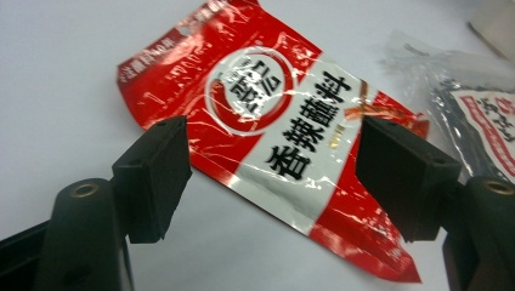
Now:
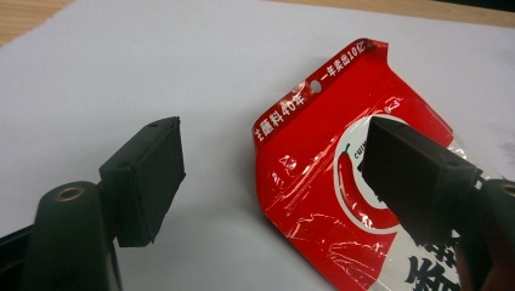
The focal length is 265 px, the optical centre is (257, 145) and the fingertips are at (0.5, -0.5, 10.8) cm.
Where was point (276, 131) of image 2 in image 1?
[148, 68]
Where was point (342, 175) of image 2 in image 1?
[214, 96]
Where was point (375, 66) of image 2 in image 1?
[246, 8]
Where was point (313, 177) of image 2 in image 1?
[186, 101]
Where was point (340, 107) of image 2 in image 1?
[212, 45]
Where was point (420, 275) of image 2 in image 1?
[279, 157]
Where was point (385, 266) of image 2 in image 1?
[250, 155]
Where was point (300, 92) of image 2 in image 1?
[169, 37]
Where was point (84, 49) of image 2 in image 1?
out of view
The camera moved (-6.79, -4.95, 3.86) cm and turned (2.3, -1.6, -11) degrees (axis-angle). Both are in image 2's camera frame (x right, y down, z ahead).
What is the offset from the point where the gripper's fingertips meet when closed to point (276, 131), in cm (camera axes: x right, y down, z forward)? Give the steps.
In image 1: (148, 68)
Lens distortion: small
With the camera's turn undone = (148, 68) rotated by (-2.3, 1.6, 11) degrees = (173, 62)
Parallax in x = 173 - 276 = -103 px
Pixels from centre = 173 - 257 = -84 px
Depth = (focal length × move right - pixels from centre × move ahead) / parallax = (265 × (-6.79) - (-84) × 3.86) / (-103) = (-1799.35 - (-324.24)) / (-103) = -1475.11 / (-103) = 14.3 cm
Right of the camera = (x - centre x) × depth / focal length = (276 - 257) × 14.3 / 265 = 1.0 cm
Down from the camera = (y - centre y) × depth / focal length = (131 - 145) × 14.3 / 265 = -0.8 cm
Offset = (right, down, depth) - fingertips = (1.0, -0.8, 14.3) - (0.5, -0.5, 10.8) = (0.5, -0.3, 3.5) cm
Between the fingers? no
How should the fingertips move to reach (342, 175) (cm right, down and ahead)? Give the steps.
In image 1: (214, 96)
Lens distortion: small
With the camera's turn undone = (214, 96) rotated by (-2.3, 1.6, 11) degrees = (231, 101)
Parallax in x = 231 - 342 = -111 px
Pixels from centre = 231 - 257 = -26 px
Depth = (focal length × move right - pixels from centre × move ahead) / parallax = (265 × (-6.79) - (-26) × 3.86) / (-111) = (-1799.35 - (-100.36)) / (-111) = -1698.99 / (-111) = 15.3 cm
Right of the camera = (x - centre x) × depth / focal length = (342 - 257) × 15.3 / 265 = 4.9 cm
Down from the camera = (y - centre y) × depth / focal length = (175 - 145) × 15.3 / 265 = 1.7 cm
Offset = (right, down, depth) - fingertips = (4.9, 1.7, 15.3) - (0.5, -0.5, 10.8) = (4.4, 2.2, 4.5) cm
Between the fingers? no
